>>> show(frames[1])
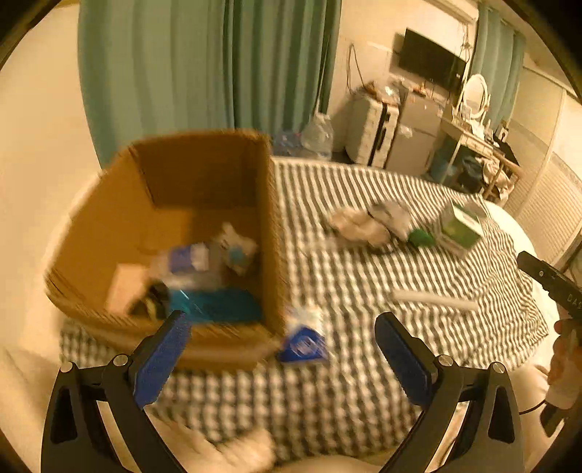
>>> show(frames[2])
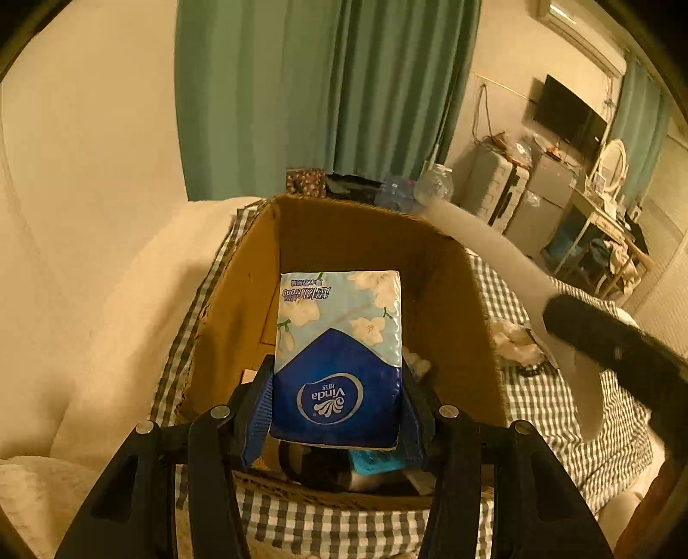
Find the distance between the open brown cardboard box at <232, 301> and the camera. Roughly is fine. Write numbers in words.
Twenty-one centimetres.
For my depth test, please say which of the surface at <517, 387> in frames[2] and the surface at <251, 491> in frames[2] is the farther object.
The surface at <517, 387> in frames[2].
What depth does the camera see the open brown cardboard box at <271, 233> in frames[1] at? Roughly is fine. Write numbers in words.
Eighteen centimetres.
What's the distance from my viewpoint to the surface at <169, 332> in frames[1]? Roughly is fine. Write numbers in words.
Eight centimetres.
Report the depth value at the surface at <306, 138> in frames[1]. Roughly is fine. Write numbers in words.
One hundred forty-two centimetres.
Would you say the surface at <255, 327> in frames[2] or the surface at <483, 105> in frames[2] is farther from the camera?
The surface at <483, 105> in frames[2].
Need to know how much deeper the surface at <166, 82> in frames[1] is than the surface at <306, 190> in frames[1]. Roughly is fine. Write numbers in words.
Twenty-four centimetres.
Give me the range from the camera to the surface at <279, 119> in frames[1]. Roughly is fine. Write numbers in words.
One hundred seventy-eight centimetres.
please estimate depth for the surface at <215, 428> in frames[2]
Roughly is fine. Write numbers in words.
Six centimetres.
